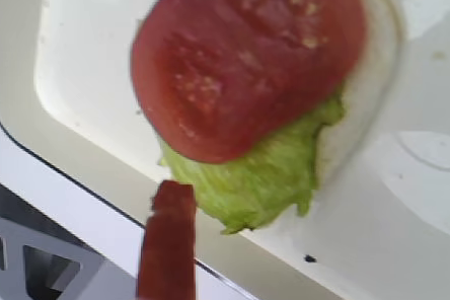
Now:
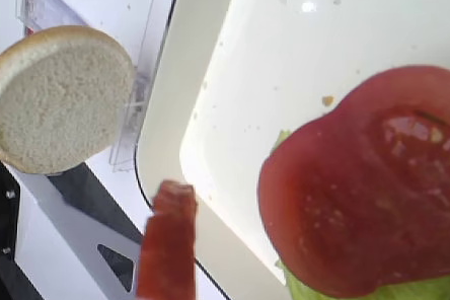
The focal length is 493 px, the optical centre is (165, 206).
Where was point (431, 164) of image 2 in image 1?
[276, 8]
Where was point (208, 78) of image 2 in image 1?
out of view
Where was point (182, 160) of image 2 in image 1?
[40, 93]
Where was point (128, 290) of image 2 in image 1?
[3, 269]
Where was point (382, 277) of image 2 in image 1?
[255, 128]
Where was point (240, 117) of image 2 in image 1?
[92, 29]
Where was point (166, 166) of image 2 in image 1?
[24, 101]
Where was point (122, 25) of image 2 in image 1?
out of view
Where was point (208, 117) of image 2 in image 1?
[58, 38]
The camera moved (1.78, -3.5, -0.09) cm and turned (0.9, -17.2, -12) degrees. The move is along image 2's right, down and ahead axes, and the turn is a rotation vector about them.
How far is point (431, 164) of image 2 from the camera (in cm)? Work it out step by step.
Same point in image 1: (276, 8)
Lens distortion: small
Without the rotation = (276, 8) rotated by (-0.9, 17.2, 12) degrees = (492, 38)
Parallax in y = 38 − 164 = -126 px
Pixels from centre = 38 − 206 = -168 px
Depth = (focal length × move down − pixels from centre × move ahead) ÷ parallax = (493 × (-3.5) − (-168) × (-0.09)) ÷ (-126) = (-1725.5 − 15.12) ÷ (-126) = -1740.62 ÷ (-126) = 13.8 cm
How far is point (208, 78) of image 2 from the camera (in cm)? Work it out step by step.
Same point in image 1: out of view, so can't triangulate
Depth by eye ≈ 24.3 cm
